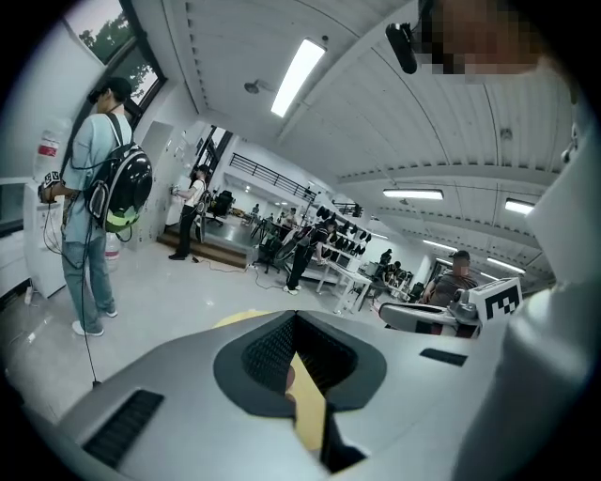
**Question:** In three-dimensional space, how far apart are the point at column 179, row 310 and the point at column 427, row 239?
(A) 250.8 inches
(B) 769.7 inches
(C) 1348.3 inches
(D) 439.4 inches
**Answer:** A

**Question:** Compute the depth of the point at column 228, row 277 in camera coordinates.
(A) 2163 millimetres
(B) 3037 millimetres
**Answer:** A

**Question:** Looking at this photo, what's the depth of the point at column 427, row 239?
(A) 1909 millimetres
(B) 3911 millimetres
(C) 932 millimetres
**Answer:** B

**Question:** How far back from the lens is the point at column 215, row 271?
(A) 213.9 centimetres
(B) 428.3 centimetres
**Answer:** A

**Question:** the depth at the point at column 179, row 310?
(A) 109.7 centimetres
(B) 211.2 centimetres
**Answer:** A

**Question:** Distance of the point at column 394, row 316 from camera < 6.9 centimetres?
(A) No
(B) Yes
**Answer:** A

